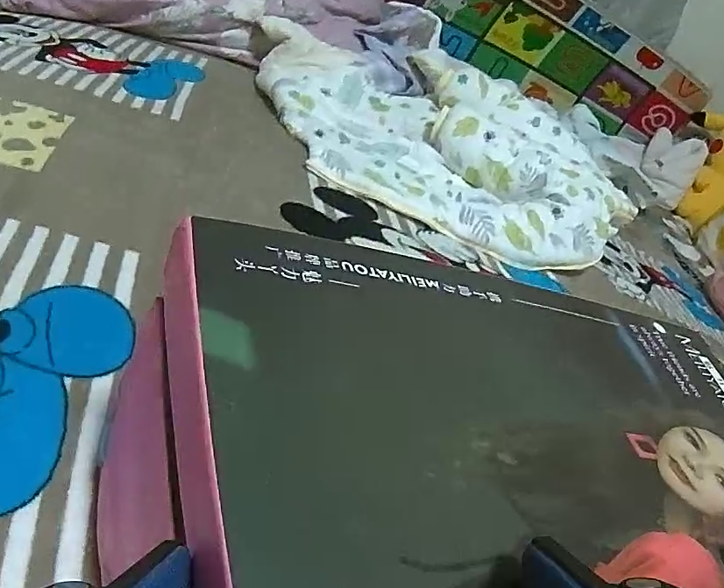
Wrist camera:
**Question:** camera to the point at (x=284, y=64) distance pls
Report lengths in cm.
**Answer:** Around 93.7 centimetres

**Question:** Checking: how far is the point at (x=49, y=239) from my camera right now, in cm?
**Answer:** Around 42.7 centimetres

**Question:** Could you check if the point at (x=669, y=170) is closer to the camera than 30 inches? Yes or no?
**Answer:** No

